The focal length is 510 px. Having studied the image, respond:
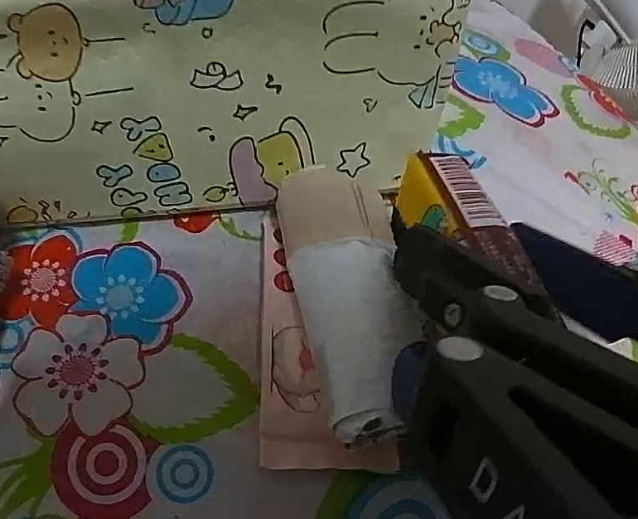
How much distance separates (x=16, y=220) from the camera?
0.154 m

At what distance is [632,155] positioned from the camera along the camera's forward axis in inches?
11.26

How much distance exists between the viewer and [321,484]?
130 millimetres

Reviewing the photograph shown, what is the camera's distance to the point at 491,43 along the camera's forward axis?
35.7 cm

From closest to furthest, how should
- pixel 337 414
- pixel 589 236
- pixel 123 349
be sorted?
pixel 337 414, pixel 123 349, pixel 589 236

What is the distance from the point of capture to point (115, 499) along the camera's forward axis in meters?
0.116

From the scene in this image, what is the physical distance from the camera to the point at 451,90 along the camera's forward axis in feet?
0.938

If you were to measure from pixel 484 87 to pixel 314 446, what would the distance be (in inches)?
9.85

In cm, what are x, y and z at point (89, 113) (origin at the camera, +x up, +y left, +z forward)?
(4.2, 6.5, 13.2)

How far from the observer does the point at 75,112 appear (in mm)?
130

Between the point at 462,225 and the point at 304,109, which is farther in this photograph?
the point at 304,109

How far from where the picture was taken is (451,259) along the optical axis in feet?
0.389

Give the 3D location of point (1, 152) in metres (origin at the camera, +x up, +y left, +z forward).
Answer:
(0.031, 0.094, 0.128)

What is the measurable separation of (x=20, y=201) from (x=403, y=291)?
12.5 cm

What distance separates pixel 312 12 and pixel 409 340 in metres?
0.093

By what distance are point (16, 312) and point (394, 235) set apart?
0.409 feet

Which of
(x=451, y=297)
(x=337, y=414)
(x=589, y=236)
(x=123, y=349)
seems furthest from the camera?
(x=589, y=236)

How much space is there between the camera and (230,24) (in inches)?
5.04

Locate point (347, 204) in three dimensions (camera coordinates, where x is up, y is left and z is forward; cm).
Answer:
(1.8, -1.0, 16.8)

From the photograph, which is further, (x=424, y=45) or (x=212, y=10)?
(x=424, y=45)

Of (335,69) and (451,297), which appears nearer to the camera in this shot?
(451,297)

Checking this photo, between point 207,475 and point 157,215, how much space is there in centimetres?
9.8

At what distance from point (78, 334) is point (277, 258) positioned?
0.069m
